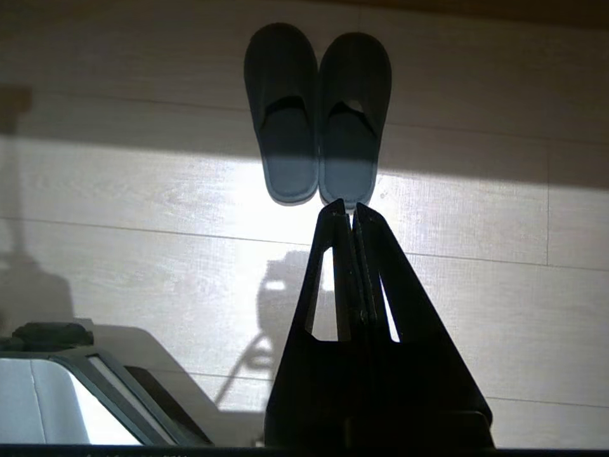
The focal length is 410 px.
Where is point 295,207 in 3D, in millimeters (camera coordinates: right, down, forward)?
(-12, -31, 608)

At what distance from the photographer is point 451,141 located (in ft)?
2.023

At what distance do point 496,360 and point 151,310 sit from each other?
0.501 m

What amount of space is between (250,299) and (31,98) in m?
0.453

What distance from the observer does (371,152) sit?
0.597m

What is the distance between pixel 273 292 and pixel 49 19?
547mm

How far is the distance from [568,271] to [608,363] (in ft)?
0.468

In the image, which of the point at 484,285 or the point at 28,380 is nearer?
the point at 28,380

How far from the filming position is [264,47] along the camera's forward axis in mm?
612

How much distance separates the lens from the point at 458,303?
58.8 cm

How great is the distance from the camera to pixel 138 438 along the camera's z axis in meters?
0.350

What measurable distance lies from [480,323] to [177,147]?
518mm

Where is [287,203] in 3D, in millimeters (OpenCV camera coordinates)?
(-26, -37, 608)

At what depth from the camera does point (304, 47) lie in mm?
609

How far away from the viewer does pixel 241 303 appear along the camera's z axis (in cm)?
59.2

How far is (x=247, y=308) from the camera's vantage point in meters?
0.591

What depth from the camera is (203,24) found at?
0.641 metres

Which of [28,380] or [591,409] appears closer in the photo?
[28,380]

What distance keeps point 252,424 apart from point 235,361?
90 millimetres

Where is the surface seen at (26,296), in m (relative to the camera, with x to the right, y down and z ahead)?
(-0.399, 0.097, 0.595)
